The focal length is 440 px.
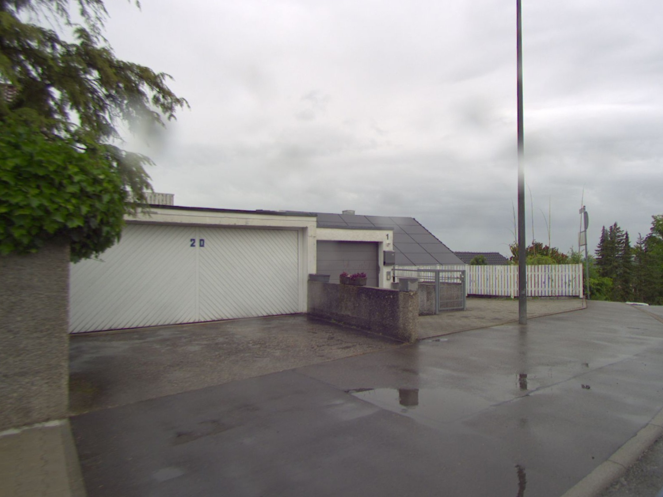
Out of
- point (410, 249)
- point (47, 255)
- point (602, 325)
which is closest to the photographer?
point (47, 255)

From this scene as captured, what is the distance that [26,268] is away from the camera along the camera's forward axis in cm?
383

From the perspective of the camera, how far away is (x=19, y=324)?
12.4 ft

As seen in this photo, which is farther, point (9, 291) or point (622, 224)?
point (622, 224)

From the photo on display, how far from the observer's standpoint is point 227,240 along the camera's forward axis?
32.4 feet

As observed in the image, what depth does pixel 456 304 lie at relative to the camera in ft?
40.1

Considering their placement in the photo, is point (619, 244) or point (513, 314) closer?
point (513, 314)

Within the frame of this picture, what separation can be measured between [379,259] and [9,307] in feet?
33.3

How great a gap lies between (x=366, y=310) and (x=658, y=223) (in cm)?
8994

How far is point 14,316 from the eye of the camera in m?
3.76

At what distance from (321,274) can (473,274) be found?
6.16 meters

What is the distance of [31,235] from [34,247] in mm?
169

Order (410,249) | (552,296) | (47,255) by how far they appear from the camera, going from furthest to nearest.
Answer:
(410,249), (552,296), (47,255)

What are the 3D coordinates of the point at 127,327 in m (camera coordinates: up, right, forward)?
(-1.47, -3.93, 8.64)

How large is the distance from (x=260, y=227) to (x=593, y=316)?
759 centimetres

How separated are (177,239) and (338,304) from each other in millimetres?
3621

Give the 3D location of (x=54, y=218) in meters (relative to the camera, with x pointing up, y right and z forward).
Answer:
(0.25, -2.32, 3.76)

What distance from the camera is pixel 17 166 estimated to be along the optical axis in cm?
371

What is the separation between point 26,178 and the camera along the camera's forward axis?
3751 millimetres

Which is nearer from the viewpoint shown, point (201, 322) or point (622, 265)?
point (201, 322)

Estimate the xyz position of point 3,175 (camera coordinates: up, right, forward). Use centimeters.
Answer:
(56, -261, 358)

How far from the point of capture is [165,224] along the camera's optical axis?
29.8 feet

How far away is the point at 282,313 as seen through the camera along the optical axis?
10.6 metres
